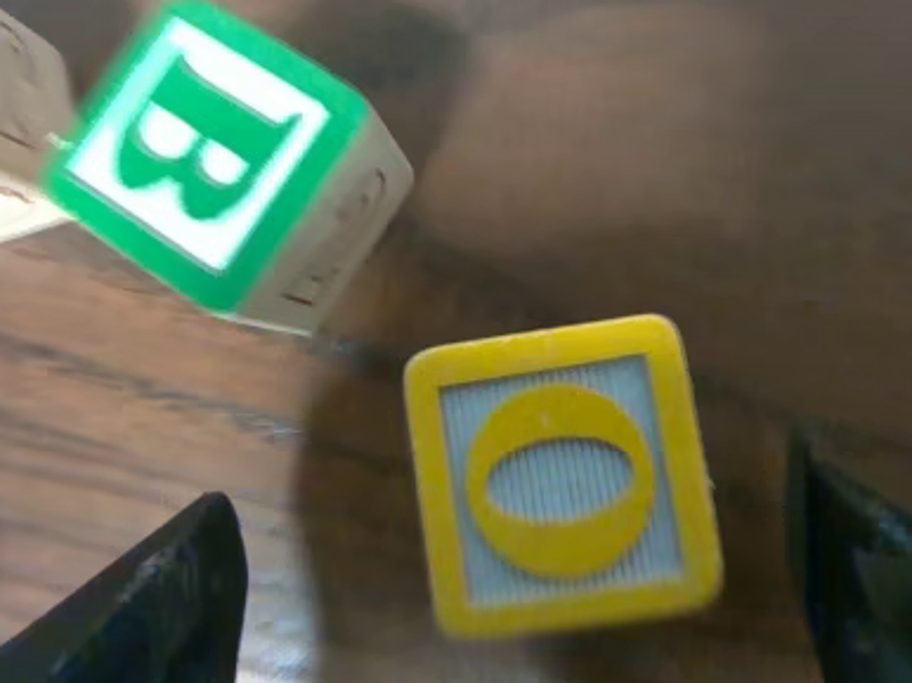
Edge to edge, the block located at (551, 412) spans 1.2 inches.
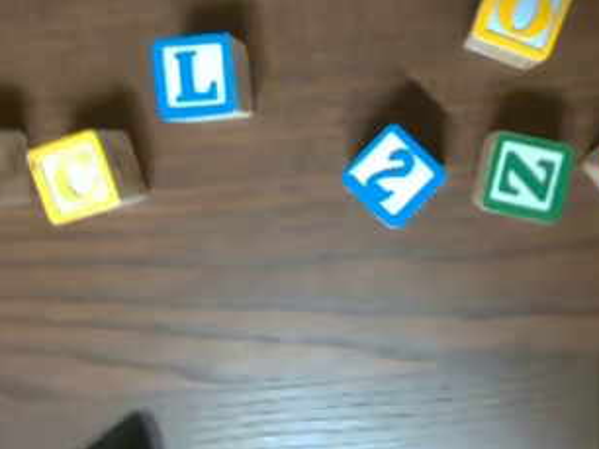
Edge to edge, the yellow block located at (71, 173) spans 1.2 inches.
